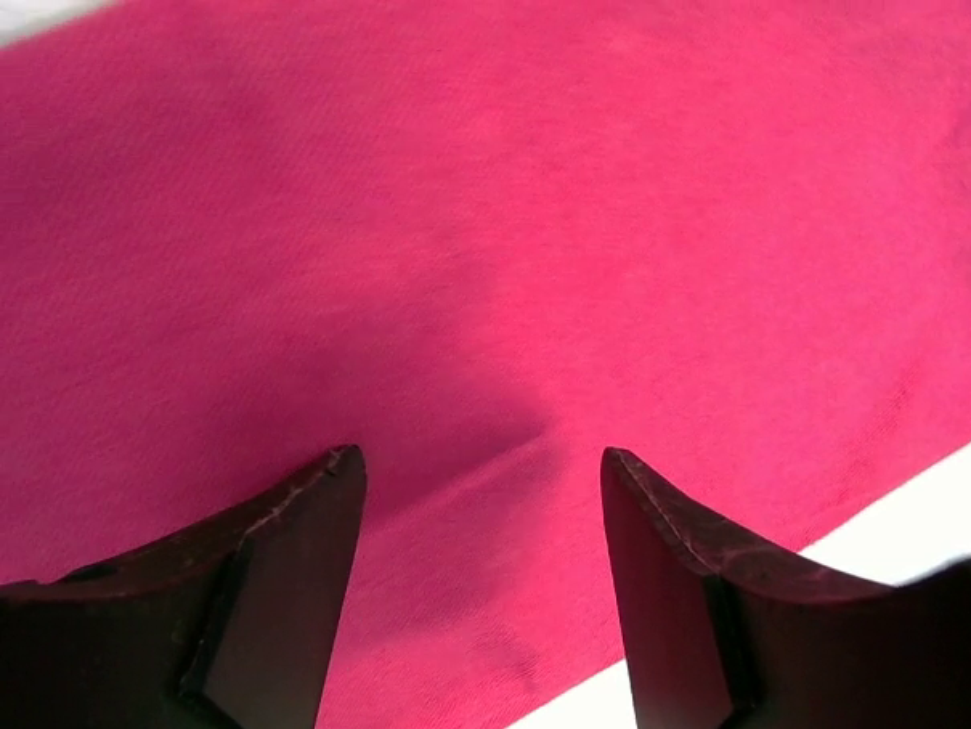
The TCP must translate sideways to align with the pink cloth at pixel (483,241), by 0.1 cm right.
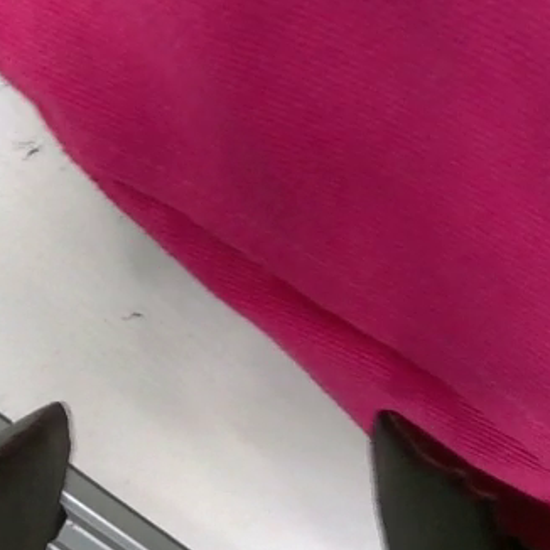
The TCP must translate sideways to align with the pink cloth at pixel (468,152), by 4.7 cm right.
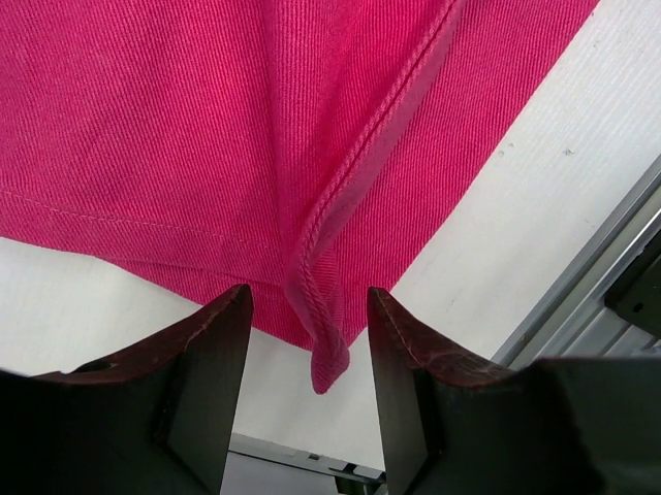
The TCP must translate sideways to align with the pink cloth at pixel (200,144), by 4.2 cm left.
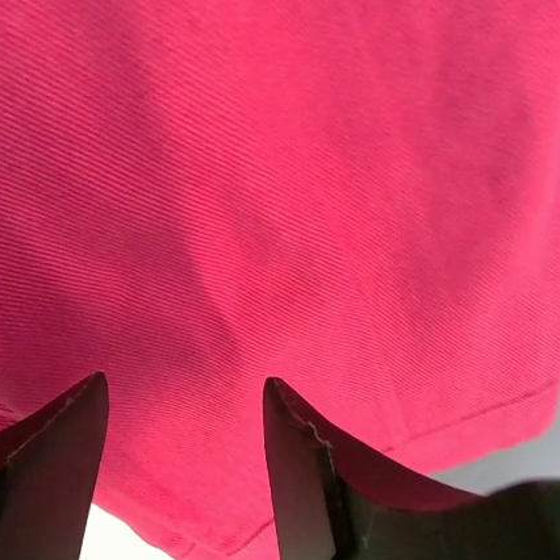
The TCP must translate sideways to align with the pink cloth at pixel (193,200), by 0.3 cm right.
